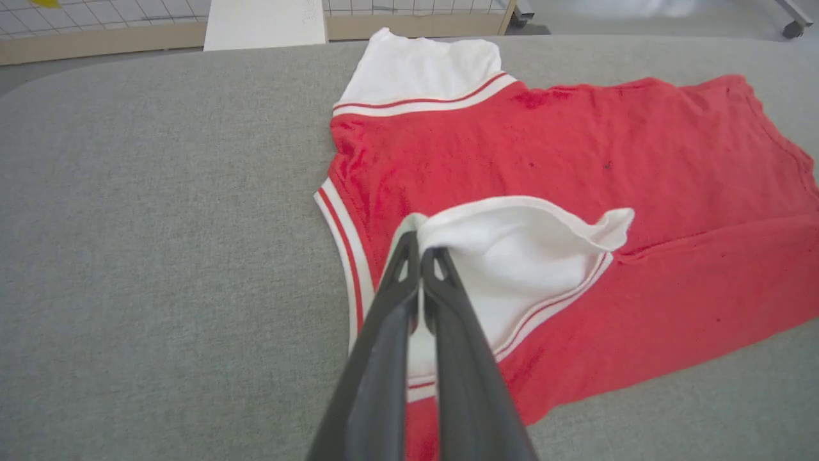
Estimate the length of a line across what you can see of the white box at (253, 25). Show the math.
Real size ≈ 23.5 cm
Opposite edges: (206, 25), (326, 25)
Size in pixels = 326 - 206 = 120 px
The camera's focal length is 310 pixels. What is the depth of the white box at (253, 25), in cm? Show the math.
Depth = focal length × real size / size in pixels = 310 × 23.5 / 120 = 60.7 cm
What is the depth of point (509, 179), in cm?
23.5
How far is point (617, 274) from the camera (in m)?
0.21
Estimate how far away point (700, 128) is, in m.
0.28
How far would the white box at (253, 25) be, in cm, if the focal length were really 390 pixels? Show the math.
Depth = focal length × real size / size in pixels = 390 × 23.5 / 120 = 76.4 cm
